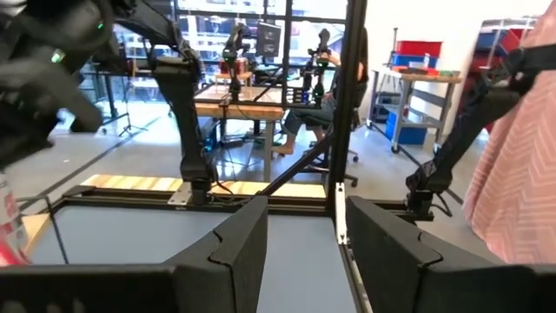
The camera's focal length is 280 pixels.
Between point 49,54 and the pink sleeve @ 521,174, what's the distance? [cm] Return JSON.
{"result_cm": 158.3}
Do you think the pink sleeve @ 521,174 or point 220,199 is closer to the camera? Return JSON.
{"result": "point 220,199"}
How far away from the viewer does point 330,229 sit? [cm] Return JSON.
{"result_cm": 75.0}
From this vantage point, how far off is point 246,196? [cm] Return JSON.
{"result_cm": 81.2}
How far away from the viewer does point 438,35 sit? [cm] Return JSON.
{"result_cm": 318.7}
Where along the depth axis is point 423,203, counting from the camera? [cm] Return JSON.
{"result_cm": 73.2}
